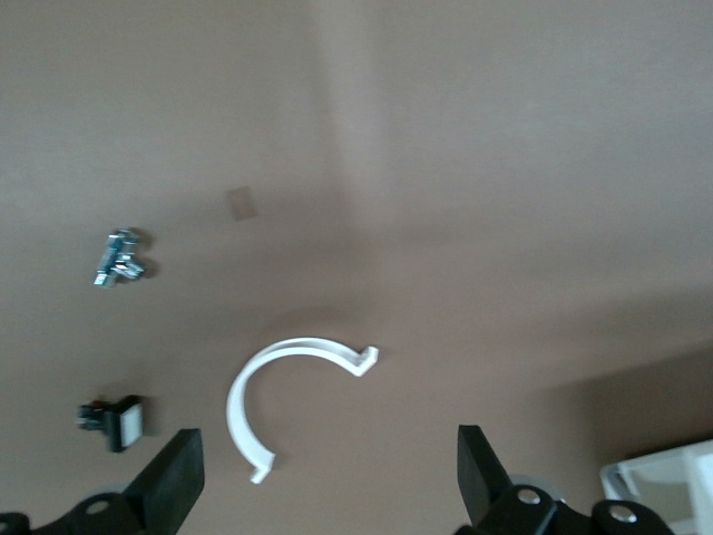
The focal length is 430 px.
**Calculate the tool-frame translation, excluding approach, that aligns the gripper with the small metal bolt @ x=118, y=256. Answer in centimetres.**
22.1 cm left / 5.5 cm up.

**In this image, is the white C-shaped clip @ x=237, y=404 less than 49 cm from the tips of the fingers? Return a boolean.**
True

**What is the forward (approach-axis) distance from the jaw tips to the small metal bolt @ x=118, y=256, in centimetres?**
25.2 cm.

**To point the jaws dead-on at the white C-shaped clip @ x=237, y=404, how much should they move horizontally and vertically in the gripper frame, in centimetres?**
12.0 cm left / 10.2 cm down.

